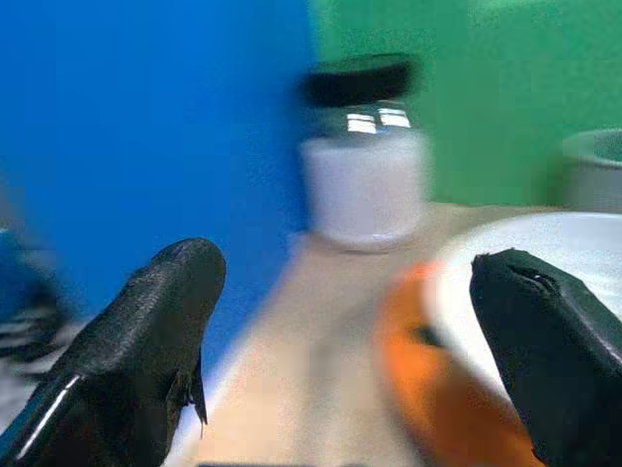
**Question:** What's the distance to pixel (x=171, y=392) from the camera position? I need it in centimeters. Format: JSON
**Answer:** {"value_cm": 7.2}

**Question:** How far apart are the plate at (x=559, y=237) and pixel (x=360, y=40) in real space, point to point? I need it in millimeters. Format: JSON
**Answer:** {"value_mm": 253}

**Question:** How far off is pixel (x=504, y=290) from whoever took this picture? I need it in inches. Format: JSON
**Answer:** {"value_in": 3.3}

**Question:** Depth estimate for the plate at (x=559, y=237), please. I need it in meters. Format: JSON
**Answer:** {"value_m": 0.228}

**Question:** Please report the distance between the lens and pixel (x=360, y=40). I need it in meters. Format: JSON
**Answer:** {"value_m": 0.374}

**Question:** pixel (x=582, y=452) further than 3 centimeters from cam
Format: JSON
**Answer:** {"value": true}

